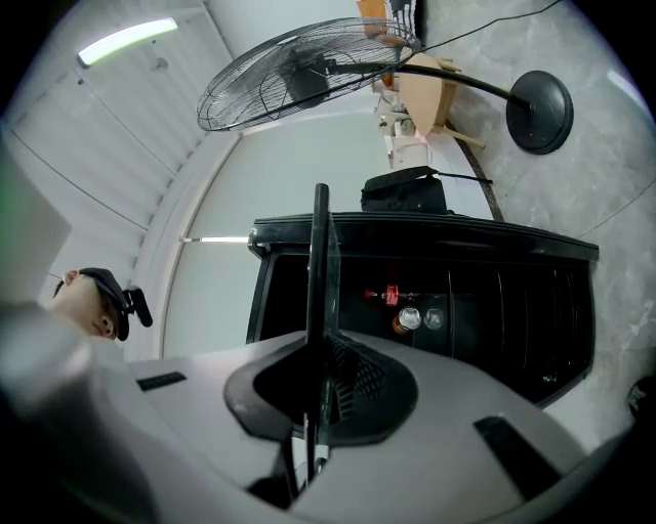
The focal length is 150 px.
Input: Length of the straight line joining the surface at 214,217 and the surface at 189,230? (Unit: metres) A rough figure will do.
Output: About 0.41 metres
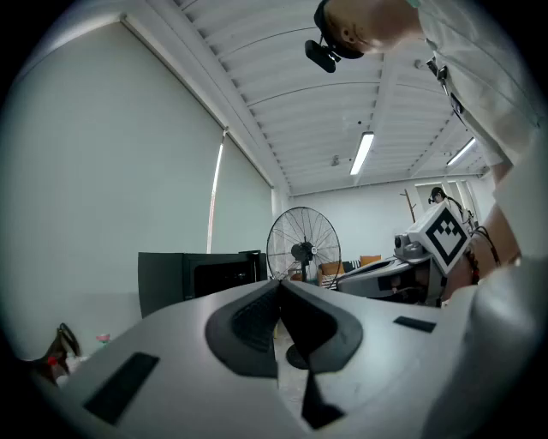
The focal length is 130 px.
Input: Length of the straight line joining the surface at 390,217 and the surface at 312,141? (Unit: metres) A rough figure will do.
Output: About 2.98 metres
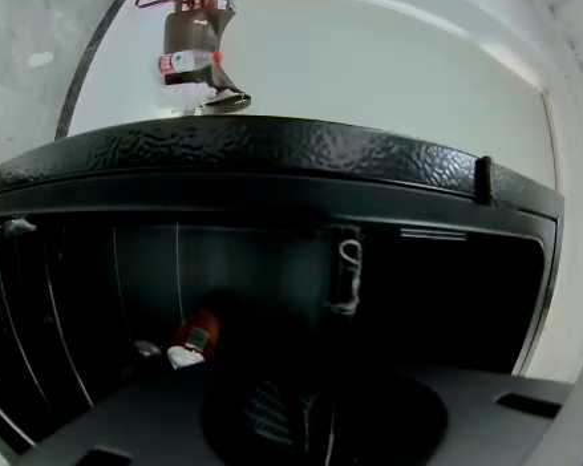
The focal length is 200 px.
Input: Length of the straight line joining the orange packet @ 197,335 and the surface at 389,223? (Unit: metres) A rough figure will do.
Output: About 0.32 metres
